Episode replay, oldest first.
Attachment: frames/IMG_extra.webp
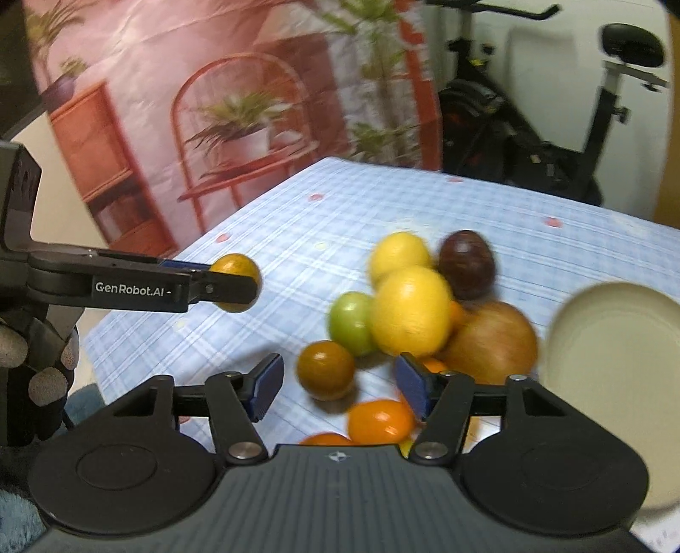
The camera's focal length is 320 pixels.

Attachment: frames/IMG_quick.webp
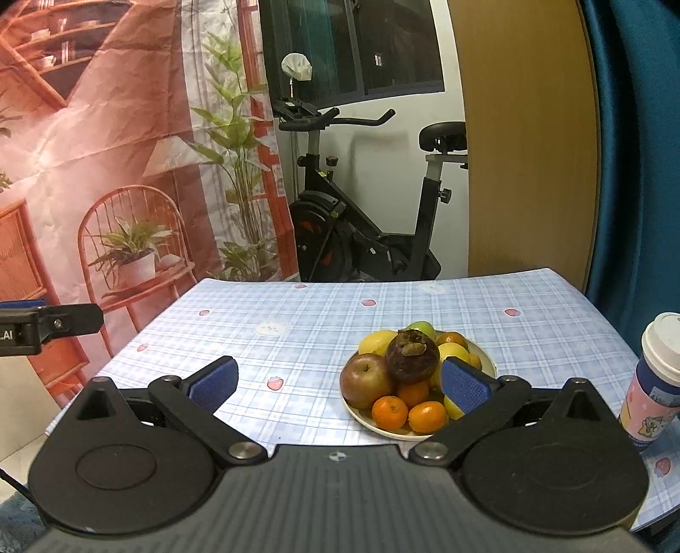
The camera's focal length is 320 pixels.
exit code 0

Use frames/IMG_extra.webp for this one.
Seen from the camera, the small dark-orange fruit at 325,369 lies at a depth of 0.194 metres.
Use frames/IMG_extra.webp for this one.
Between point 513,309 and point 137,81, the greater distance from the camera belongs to point 137,81.
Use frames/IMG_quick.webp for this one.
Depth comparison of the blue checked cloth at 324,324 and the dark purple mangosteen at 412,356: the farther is the blue checked cloth.
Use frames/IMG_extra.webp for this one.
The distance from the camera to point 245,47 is 0.663 metres.
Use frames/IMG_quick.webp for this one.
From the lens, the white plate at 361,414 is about 0.333 metres away.
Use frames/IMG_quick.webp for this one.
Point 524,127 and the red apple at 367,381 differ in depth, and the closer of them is the red apple at 367,381.
